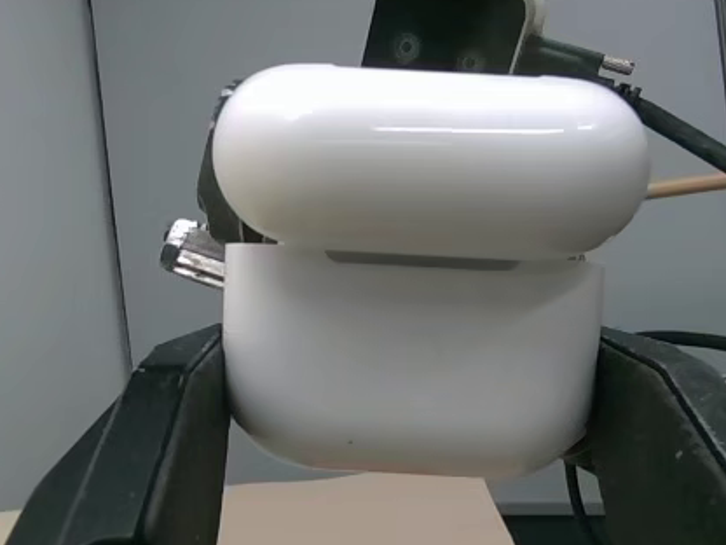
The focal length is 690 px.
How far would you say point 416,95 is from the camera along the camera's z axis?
0.07 meters

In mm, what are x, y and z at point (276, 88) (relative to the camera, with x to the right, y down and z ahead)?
(-9, -19, 73)

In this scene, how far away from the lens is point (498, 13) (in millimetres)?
185

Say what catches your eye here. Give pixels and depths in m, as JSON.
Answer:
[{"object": "white case", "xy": [414, 348], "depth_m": 0.086}]

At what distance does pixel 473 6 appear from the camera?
7.31 inches

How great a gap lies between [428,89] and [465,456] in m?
0.04

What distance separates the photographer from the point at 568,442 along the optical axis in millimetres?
87

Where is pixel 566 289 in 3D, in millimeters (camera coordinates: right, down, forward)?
(25, 2, 86)

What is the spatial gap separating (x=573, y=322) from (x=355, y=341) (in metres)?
0.03

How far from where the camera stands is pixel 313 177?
7.4cm

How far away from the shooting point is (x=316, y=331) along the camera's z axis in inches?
3.37

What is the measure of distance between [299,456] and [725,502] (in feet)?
0.16

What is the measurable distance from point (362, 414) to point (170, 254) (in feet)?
0.32

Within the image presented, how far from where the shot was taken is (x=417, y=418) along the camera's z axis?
8.6 centimetres

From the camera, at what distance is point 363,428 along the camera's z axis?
0.09 m
